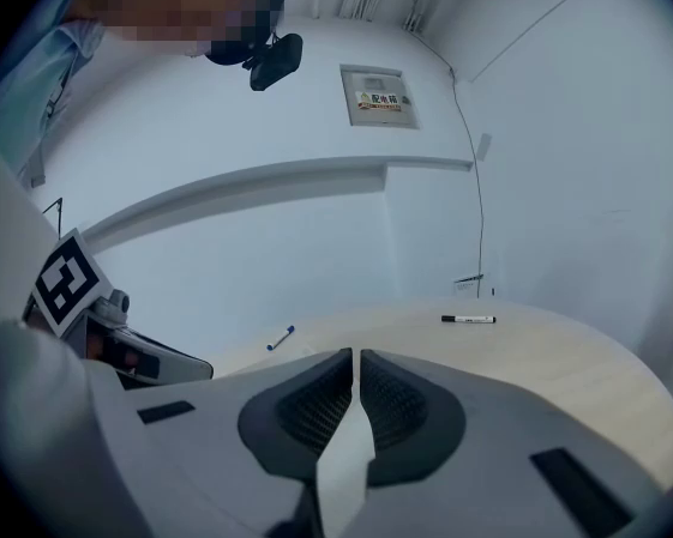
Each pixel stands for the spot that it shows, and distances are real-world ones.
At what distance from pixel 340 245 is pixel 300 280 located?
0.308 m

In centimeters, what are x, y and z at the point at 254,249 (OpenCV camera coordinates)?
(-46.3, -10.4, 98.7)

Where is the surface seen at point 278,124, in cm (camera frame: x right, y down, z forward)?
(-33.3, -77.4, 79.6)

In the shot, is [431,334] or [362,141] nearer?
[431,334]

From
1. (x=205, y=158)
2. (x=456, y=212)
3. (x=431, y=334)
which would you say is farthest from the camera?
(x=456, y=212)

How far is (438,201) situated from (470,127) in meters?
0.672

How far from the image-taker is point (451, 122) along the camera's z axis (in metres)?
0.896

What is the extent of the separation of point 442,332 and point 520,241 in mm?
1040

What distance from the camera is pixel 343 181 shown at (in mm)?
1013

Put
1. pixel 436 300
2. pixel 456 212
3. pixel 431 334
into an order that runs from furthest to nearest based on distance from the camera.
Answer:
pixel 456 212
pixel 436 300
pixel 431 334

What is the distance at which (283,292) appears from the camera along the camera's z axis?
1027mm

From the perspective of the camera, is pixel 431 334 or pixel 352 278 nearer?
pixel 431 334

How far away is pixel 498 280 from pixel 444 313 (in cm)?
97.4

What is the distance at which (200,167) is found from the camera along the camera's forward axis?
0.771 m

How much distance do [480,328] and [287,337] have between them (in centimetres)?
55.5

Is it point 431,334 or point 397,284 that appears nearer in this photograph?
point 431,334

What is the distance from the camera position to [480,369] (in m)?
0.237

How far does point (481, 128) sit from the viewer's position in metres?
0.800

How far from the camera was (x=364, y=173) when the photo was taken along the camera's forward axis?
102.3 centimetres

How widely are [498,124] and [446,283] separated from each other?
1.166 metres

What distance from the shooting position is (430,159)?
3.056 feet

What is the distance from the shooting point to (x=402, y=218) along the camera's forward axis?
986mm

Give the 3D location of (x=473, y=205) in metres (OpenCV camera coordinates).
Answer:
(0.949, -0.440, 1.003)
